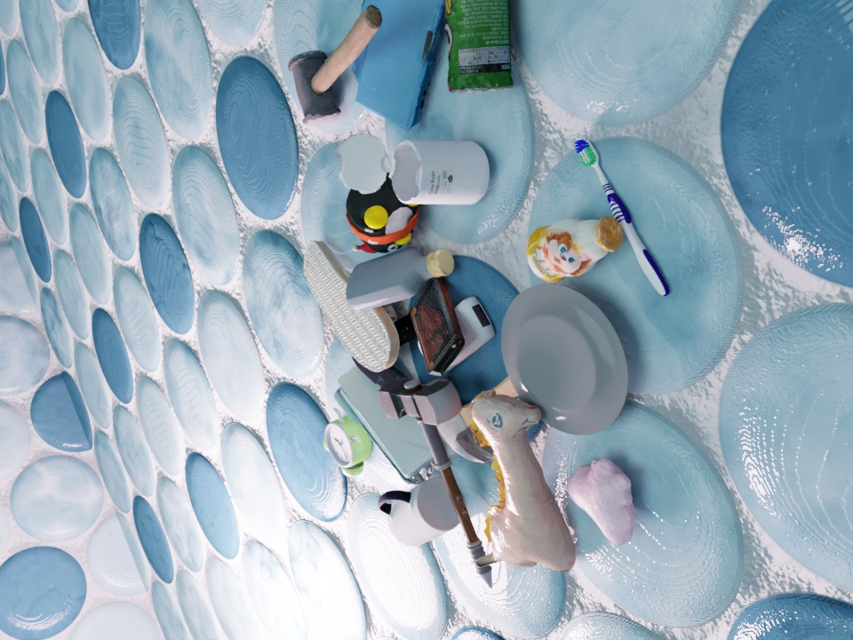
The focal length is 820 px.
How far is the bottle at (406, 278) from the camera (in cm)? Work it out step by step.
Edge pixels: (346, 292), (453, 259)
Real span parallel to the image plane ≈ 15.1 cm
Span in pixels = √((453 − 346)² + (292 − 259)²) = 112 px
Depth = focal length × real span ÷ span in pixels = 820 × 15.1 ÷ 112 = 110.6 cm
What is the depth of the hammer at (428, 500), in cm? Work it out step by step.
Edge pixels: (383, 385), (490, 585)
Real span parallel to the image plane ≈ 31.2 cm
Span in pixels = √((490 − 383)² + (585 − 385)²) = 227 px
Depth = focal length × real span ÷ span in pixels = 820 × 31.2 ÷ 227 = 112.7 cm
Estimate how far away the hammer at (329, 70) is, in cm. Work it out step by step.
Edge pixels: (368, 6), (312, 123)
Real span parallel to the image plane ≈ 16.5 cm
Span in pixels = √((368 − 312)² + (123 − 6)²) = 130 px
Depth = focal length × real span ÷ span in pixels = 820 × 16.5 ÷ 130 = 104.1 cm
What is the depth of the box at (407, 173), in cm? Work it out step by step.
Edge pixels: (340, 166), (490, 176)
Real span parallel to the image plane ≈ 17.8 cm
Span in pixels = √((490 − 340)² + (176 − 166)²) = 150 px
Depth = focal length × real span ÷ span in pixels = 820 × 17.8 ÷ 150 = 97.3 cm
